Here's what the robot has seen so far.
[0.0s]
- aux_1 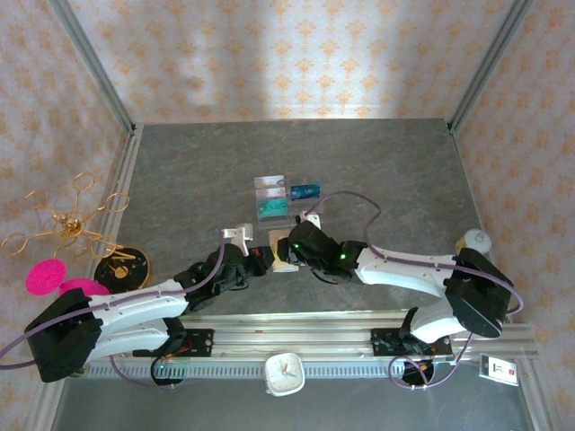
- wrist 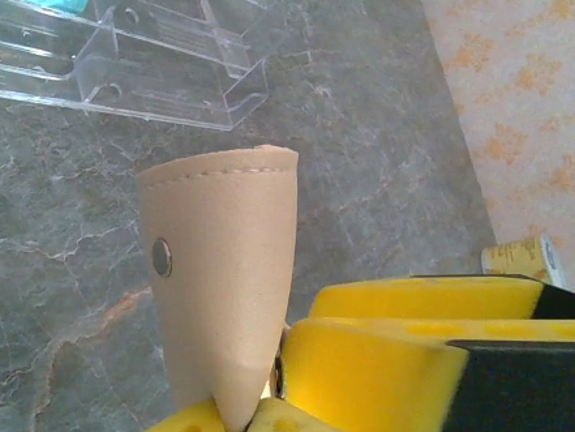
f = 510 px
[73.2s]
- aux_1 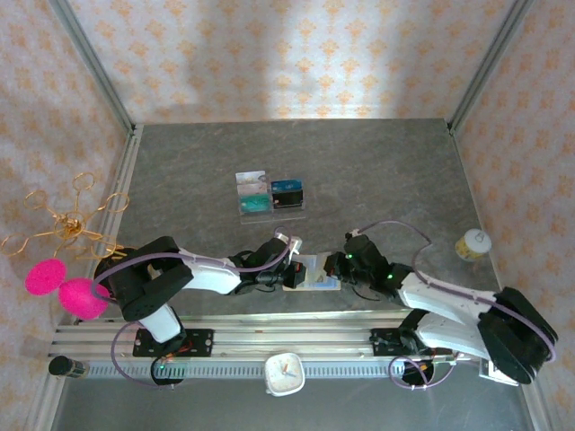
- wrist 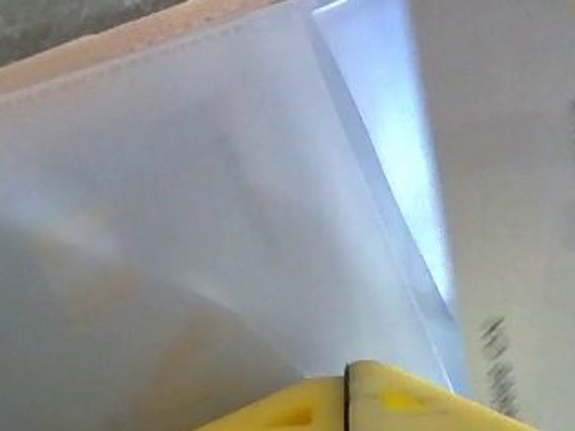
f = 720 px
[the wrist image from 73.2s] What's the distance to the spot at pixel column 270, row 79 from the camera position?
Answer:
~9.9 centimeters
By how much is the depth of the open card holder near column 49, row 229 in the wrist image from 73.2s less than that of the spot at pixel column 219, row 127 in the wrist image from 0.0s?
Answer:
20.1 centimeters
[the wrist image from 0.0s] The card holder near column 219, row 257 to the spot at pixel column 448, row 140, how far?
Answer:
~59.7 centimeters
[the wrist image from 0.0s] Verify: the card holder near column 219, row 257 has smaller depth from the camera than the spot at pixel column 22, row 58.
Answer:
Yes
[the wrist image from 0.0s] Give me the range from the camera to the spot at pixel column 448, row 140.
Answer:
~63.4 centimeters
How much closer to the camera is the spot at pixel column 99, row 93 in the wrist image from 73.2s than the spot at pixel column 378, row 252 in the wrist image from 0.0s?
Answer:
30.5 centimeters
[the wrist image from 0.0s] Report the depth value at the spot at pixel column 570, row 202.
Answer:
~65.7 centimeters
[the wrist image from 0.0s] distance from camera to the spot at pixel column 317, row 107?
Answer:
~39.0 centimeters
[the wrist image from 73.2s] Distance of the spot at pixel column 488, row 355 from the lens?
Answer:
~10.3 centimeters
